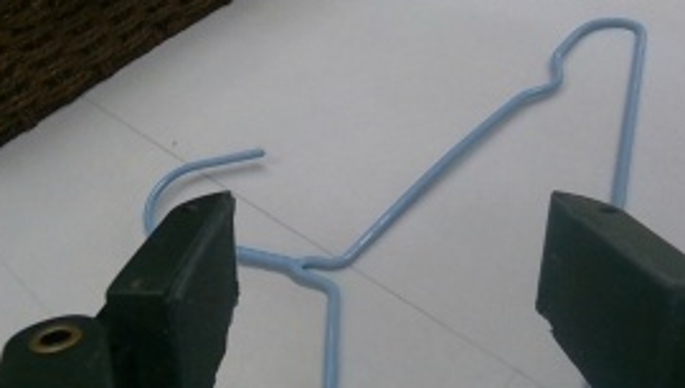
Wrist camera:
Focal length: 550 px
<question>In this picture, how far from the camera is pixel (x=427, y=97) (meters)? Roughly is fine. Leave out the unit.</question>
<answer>0.28</answer>
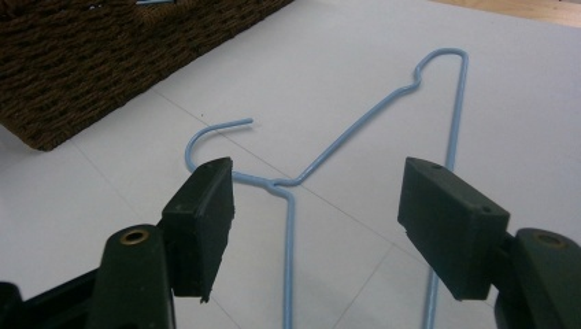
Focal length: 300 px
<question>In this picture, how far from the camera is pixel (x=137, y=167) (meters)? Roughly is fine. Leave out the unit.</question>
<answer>0.25</answer>
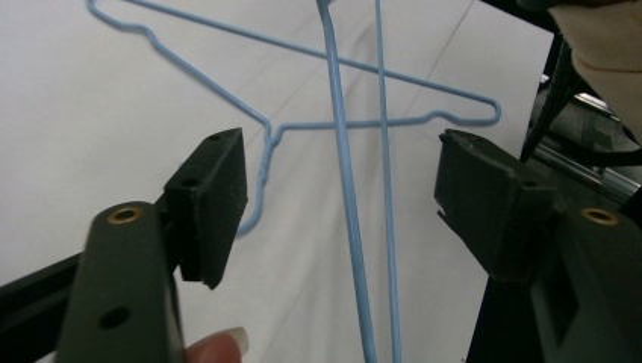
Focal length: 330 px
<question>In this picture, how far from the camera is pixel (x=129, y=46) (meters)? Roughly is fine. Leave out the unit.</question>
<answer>0.28</answer>
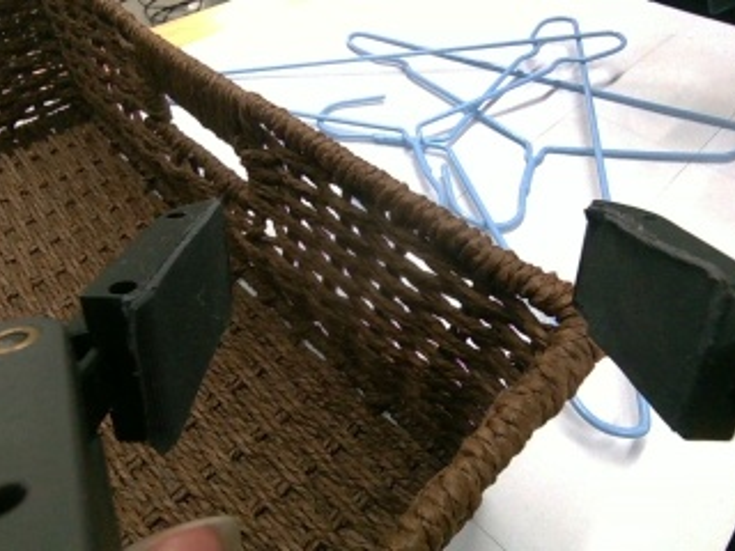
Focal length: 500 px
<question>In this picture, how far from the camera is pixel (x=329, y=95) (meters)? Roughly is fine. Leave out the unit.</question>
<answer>0.39</answer>
